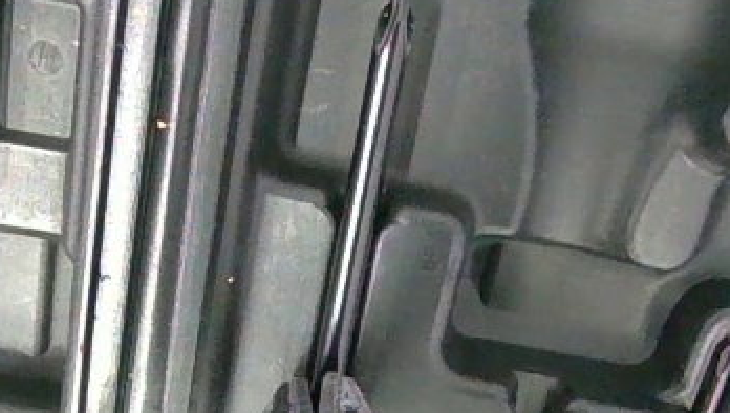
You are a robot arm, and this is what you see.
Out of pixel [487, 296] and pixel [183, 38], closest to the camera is pixel [183, 38].
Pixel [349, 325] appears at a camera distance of 14.4 centimeters.
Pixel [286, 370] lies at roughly 14.9 centimeters from the camera.
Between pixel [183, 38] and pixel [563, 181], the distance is 6.5 centimeters.
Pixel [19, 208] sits 14.6 centimeters from the camera.
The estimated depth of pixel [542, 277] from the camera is 15.5 centimeters.
